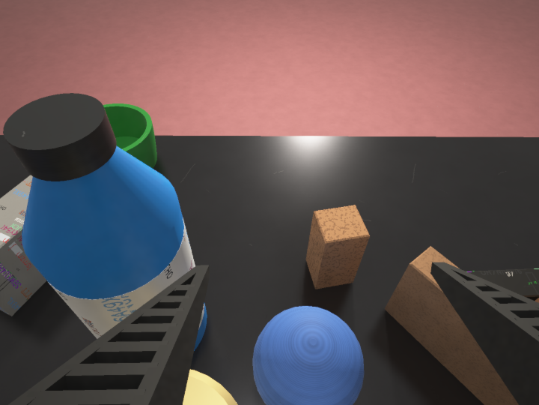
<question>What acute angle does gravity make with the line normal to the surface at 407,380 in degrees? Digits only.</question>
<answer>0</answer>
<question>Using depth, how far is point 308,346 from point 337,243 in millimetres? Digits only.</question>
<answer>64</answer>
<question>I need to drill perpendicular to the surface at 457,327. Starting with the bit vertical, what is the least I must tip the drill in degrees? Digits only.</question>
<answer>90</answer>
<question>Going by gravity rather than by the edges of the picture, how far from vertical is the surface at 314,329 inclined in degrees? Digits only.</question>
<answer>79</answer>
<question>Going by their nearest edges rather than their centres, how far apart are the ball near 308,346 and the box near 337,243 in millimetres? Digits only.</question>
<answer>30</answer>
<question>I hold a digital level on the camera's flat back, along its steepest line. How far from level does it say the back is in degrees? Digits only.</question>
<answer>42</answer>
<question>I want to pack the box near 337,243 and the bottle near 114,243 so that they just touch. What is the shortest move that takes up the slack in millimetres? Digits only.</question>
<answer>73</answer>
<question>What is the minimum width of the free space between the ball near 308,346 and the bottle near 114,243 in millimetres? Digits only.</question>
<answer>37</answer>
